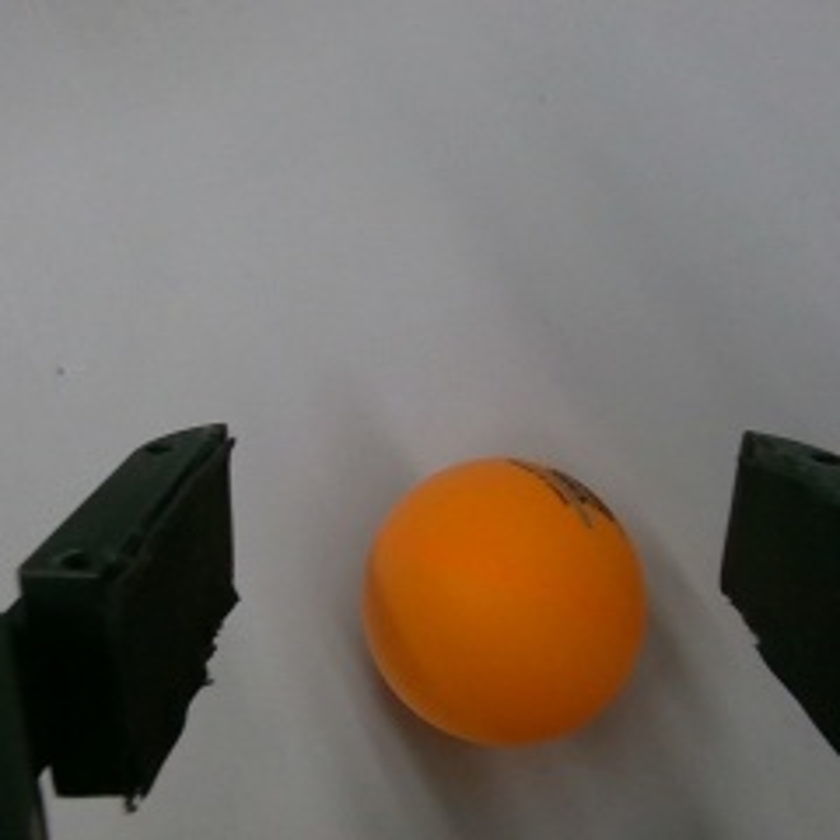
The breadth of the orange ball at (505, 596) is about 3.8 cm.
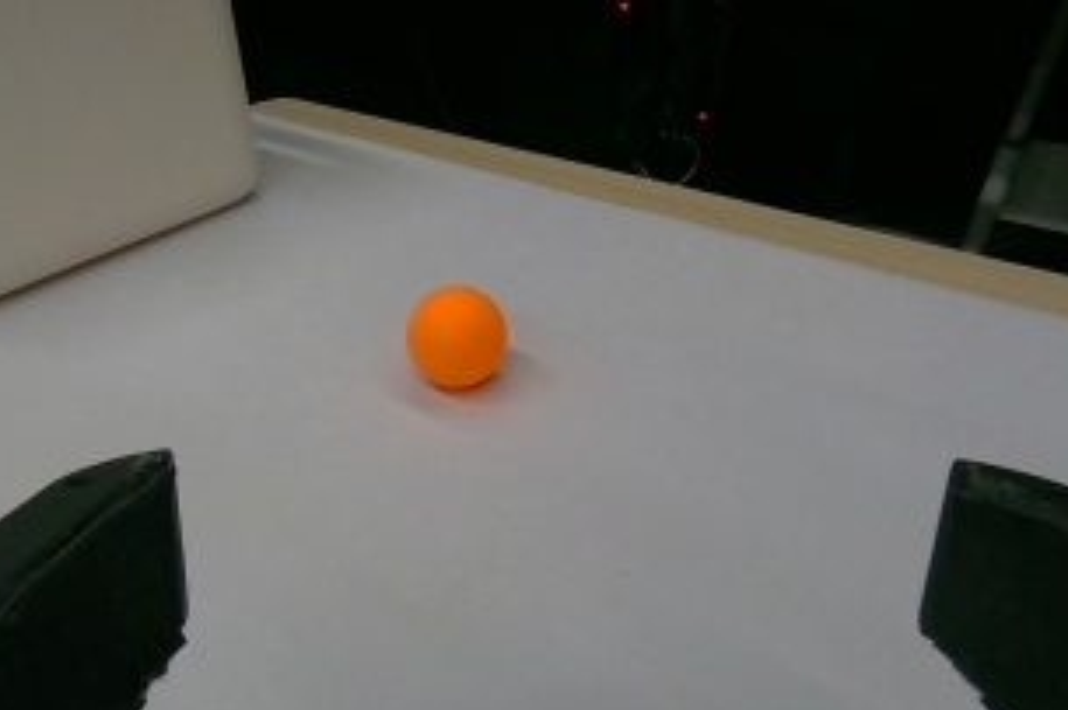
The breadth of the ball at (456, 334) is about 3.8 cm.
